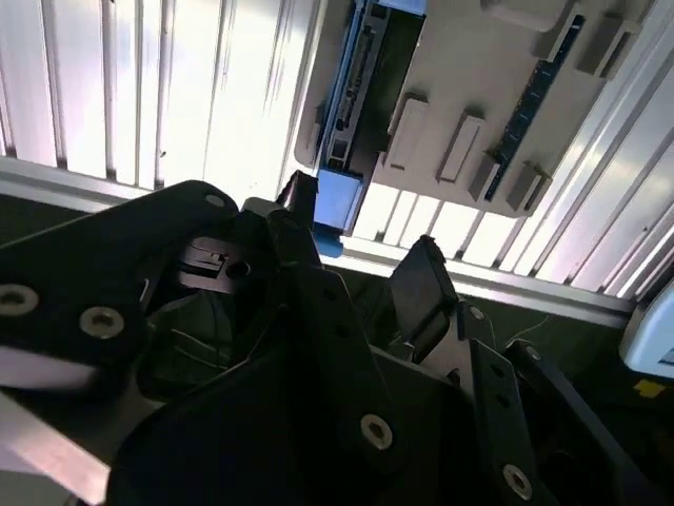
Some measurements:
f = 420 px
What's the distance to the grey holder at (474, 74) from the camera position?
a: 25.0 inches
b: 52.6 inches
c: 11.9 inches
c
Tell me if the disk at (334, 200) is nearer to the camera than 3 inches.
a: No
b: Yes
a
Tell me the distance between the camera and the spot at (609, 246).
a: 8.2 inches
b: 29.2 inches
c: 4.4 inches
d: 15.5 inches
d
